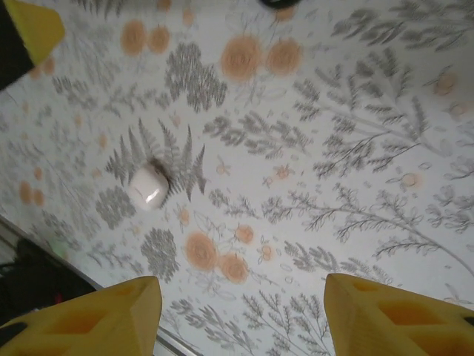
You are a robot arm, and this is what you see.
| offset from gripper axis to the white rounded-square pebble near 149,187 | Left 0.09 m; down 0.07 m. |
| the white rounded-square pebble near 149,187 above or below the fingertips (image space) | Above. |
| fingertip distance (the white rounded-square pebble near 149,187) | 0.23 m. |
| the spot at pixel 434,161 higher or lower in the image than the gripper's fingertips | Higher. |
